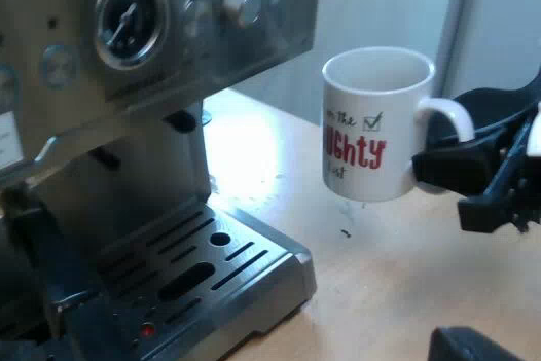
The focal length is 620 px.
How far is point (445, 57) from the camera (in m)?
1.270
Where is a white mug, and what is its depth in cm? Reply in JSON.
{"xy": [380, 105], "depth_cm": 43.3}
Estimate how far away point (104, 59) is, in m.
0.294
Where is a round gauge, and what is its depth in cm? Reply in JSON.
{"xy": [131, 4], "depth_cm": 29.3}
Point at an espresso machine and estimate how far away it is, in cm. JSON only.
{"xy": [50, 221], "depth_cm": 31.0}
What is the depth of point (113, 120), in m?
0.315
